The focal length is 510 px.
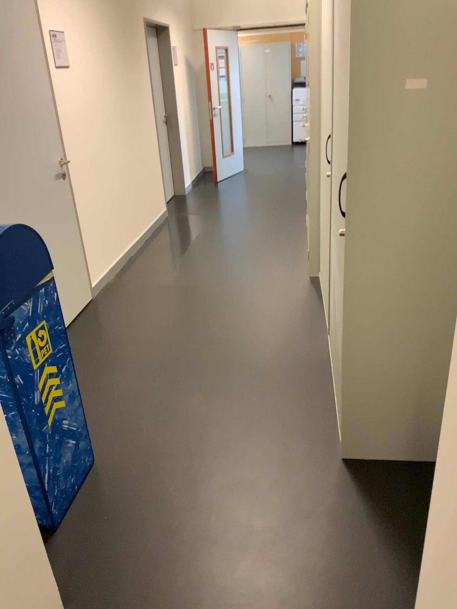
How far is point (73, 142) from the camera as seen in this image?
11.4ft

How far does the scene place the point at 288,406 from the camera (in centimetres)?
244

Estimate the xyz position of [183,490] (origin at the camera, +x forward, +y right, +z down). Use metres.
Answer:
(1.99, -0.17, 0.76)

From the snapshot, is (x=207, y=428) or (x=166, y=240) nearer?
(x=207, y=428)

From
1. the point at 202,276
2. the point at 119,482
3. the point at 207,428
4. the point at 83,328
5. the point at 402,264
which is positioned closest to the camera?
the point at 402,264

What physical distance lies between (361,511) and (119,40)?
4.22m

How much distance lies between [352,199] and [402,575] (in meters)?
1.22

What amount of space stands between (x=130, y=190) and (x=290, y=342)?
244cm

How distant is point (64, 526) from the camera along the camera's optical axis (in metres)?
1.86

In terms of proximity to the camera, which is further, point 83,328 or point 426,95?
point 83,328

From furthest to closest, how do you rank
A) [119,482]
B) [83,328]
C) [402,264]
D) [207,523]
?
[83,328]
[119,482]
[207,523]
[402,264]

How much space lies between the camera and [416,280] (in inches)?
68.2

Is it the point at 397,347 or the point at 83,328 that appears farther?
the point at 83,328

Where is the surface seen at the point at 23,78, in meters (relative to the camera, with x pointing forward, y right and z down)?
(2.80, -1.13, -1.22)

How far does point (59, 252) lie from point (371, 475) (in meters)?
2.31

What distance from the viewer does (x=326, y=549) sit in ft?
5.56

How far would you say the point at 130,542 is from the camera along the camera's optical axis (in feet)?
5.81

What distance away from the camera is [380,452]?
2.06 metres

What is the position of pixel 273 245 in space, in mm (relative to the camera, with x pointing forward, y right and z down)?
(4664, 427, -488)

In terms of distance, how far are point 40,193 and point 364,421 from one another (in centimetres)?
224

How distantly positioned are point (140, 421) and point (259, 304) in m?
1.39

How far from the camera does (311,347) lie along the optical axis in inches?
116

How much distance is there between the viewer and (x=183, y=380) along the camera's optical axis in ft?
8.85
